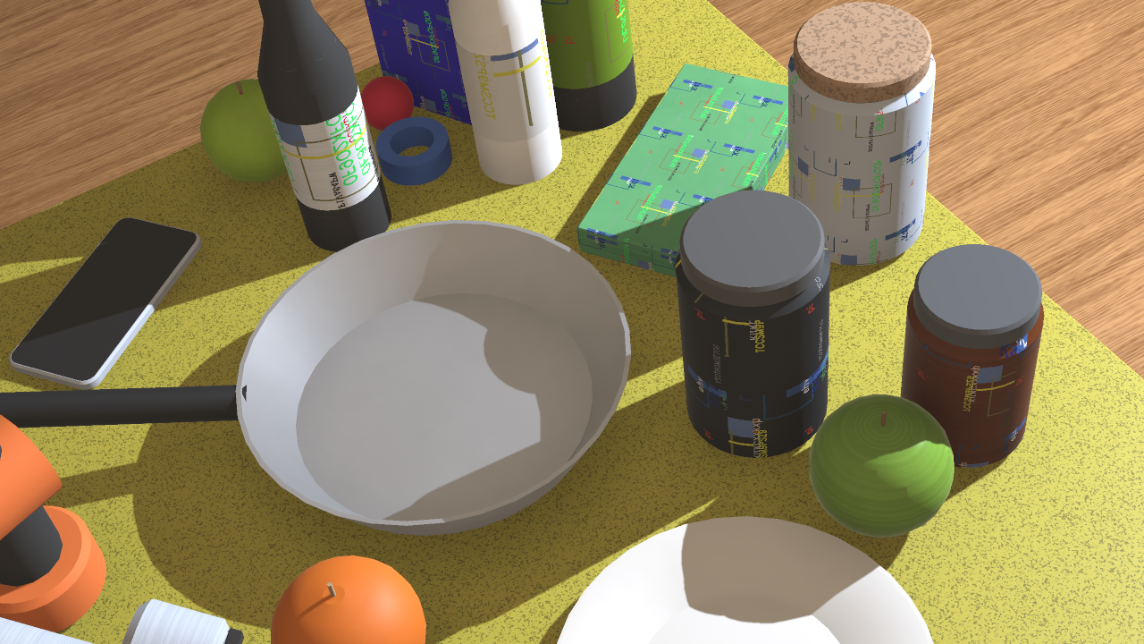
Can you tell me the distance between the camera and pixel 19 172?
6.979 feet

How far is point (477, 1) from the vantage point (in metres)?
1.013

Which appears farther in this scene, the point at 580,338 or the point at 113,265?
the point at 113,265

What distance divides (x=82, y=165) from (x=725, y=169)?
1294 mm

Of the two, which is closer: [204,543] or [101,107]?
[204,543]

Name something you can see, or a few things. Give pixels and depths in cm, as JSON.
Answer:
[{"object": "pan", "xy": [408, 378], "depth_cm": 100.6}, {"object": "jar", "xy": [974, 348], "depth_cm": 84.1}]

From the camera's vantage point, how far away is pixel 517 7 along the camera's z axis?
1.018 m

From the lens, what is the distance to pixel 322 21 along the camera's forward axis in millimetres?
990

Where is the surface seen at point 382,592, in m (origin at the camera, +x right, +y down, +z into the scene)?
(-0.098, 0.140, 0.823)

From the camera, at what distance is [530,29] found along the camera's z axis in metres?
1.034

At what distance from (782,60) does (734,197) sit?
1.281 m

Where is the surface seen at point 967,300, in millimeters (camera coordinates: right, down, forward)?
(210, -11, 847)

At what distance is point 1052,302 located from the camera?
99.7cm

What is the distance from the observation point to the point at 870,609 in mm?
852

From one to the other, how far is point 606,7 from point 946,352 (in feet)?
1.215

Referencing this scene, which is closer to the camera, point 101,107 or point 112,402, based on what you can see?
point 112,402

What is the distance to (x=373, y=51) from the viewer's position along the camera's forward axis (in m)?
2.221

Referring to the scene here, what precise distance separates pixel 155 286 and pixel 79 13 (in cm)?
142.0
